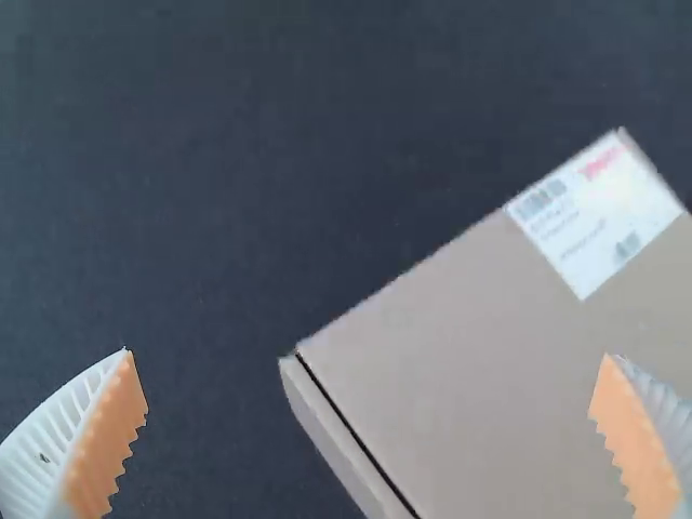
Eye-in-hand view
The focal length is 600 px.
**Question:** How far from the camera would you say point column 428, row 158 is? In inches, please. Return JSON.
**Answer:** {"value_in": 13.1}

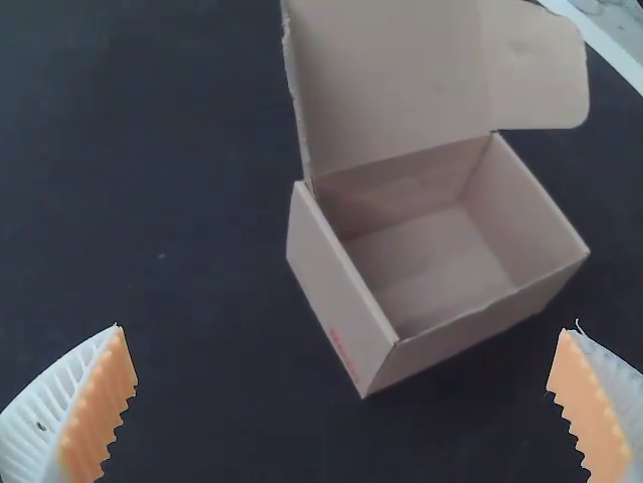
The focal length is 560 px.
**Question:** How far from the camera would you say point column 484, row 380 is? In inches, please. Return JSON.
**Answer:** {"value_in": 15.5}

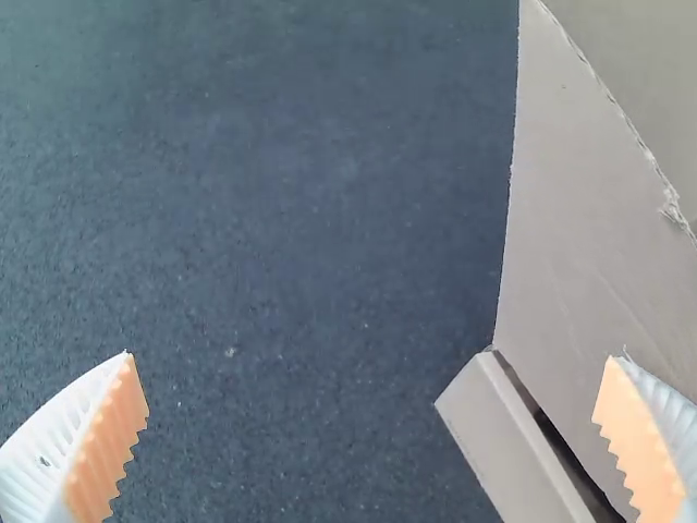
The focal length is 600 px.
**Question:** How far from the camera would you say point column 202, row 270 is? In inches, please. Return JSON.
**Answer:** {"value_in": 11.5}

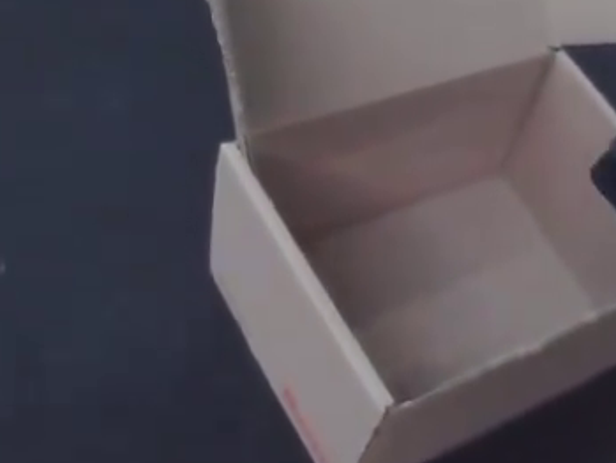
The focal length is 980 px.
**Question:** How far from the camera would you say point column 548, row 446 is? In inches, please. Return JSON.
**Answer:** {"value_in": 16.4}

